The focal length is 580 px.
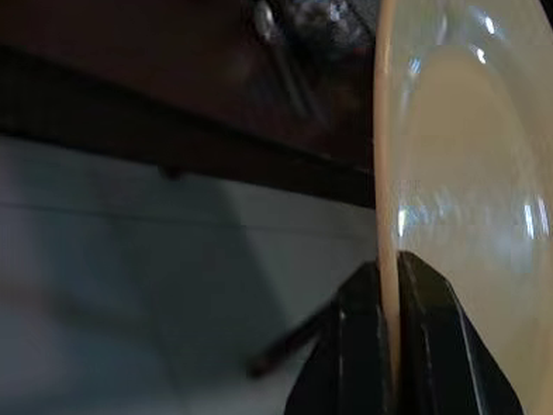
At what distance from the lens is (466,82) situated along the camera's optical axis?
17.3cm

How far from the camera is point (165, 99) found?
1.289 ft

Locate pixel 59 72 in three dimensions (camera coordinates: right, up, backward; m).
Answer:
(-0.123, 0.077, -0.338)

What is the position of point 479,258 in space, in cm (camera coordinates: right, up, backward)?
(5.9, -1.5, -16.3)

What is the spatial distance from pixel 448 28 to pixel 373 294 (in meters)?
0.108

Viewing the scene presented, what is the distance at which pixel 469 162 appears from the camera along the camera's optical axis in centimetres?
16.7

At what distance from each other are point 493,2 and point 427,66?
0.044 metres

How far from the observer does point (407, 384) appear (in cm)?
8.0

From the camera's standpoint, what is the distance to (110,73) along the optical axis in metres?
0.362

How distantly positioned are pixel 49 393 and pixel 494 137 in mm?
924

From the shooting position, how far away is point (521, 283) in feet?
0.604

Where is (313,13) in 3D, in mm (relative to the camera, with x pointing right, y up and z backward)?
(46, 245, -715)

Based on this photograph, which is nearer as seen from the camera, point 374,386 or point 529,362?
point 374,386

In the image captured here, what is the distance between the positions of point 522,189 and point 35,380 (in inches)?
36.03

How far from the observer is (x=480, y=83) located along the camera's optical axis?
18.0cm

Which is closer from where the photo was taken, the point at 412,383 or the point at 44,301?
the point at 412,383

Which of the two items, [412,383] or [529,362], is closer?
[412,383]

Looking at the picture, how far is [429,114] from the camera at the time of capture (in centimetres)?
15.3

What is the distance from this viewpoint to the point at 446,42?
0.544 ft

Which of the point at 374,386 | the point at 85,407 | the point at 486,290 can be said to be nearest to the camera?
the point at 374,386

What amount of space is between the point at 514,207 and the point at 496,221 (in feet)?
0.056

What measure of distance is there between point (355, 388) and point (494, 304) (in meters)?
0.109

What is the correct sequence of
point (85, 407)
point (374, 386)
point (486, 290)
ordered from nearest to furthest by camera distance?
point (374, 386) < point (486, 290) < point (85, 407)
